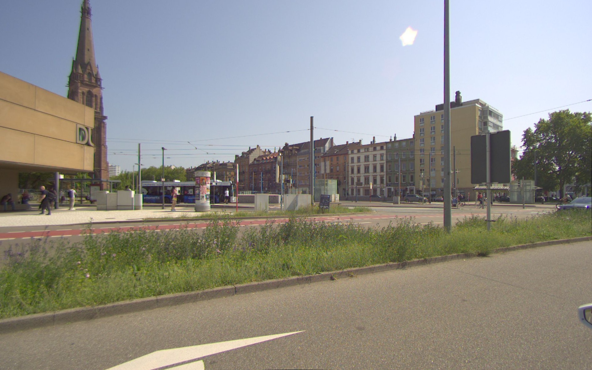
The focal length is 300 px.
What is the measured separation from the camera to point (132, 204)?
23150 millimetres

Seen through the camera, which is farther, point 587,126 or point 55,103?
point 587,126

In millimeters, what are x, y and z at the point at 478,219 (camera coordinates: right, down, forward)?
(6740, 1140, 11327)

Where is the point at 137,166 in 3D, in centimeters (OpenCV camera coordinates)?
(-1914, -231, 3627)

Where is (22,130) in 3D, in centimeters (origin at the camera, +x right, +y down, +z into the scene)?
(-1622, -317, 1783)

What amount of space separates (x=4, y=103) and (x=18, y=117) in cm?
106

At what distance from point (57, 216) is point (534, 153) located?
87087mm

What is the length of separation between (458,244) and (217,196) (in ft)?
111

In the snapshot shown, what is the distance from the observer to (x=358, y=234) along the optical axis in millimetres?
7145

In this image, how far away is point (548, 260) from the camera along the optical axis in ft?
21.9

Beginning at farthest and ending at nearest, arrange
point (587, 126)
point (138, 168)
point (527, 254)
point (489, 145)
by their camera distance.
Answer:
point (587, 126), point (138, 168), point (489, 145), point (527, 254)

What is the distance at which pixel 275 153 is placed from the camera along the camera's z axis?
83.8 ft

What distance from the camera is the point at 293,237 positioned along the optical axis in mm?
6779

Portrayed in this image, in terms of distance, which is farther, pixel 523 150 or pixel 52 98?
pixel 523 150

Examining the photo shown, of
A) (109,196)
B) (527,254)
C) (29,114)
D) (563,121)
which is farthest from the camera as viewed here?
(563,121)

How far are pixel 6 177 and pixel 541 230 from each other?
29.9m

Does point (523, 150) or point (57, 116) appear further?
point (523, 150)

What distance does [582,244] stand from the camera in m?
8.40

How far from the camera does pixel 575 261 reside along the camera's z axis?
21.1 ft

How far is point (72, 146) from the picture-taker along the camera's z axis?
2161cm

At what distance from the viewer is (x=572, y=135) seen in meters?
61.4

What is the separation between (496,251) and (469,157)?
4.17 m

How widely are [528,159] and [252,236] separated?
278 ft
